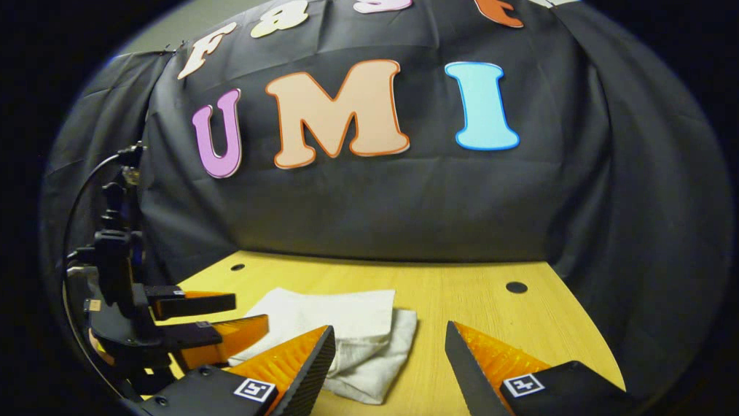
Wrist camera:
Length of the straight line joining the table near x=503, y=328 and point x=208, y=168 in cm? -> around 101.0 cm
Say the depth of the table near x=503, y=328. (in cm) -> around 32.6 cm
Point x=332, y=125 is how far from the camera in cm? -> around 59.1 cm
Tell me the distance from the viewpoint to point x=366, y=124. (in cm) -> around 57.2 cm
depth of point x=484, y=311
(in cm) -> around 39.1 cm
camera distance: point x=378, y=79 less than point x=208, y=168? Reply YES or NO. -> YES
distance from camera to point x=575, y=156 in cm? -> around 41.4 cm
